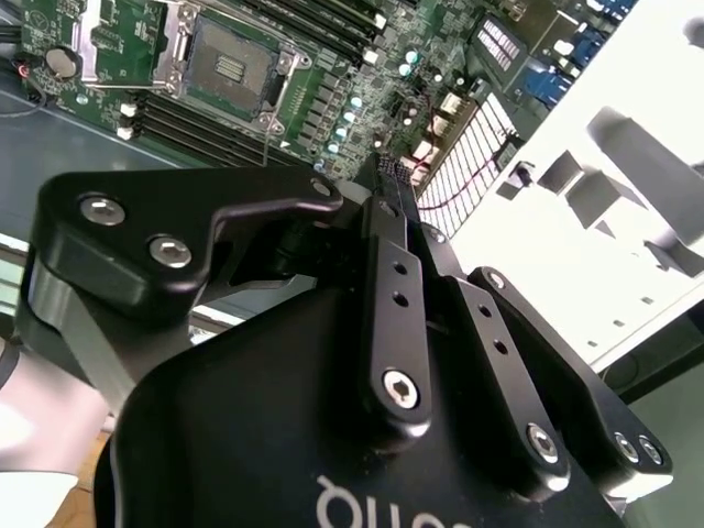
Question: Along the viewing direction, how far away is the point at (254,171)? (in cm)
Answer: About 10.9 cm

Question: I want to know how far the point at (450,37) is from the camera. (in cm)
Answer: About 29.3 cm

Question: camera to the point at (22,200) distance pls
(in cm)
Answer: About 26.3 cm

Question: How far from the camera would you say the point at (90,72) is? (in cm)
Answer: About 26.9 cm

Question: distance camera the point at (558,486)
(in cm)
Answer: About 7.1 cm

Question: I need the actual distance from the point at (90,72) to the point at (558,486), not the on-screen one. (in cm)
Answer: About 31.9 cm

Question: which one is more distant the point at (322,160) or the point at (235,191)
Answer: The point at (322,160)

